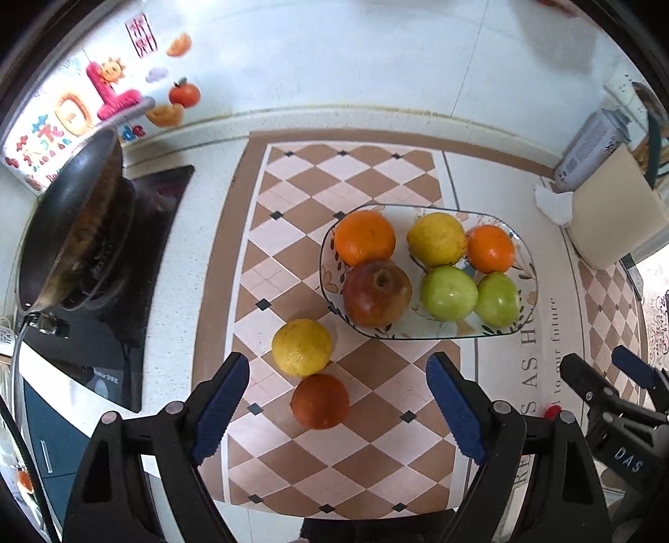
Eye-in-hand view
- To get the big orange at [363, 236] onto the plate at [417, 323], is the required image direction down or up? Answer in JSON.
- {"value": "down"}
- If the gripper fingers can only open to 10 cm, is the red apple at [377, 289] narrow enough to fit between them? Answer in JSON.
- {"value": true}
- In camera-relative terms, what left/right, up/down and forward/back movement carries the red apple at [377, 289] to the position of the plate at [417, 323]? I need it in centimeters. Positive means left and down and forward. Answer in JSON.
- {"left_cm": -5.1, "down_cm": 3.8, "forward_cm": 4.4}
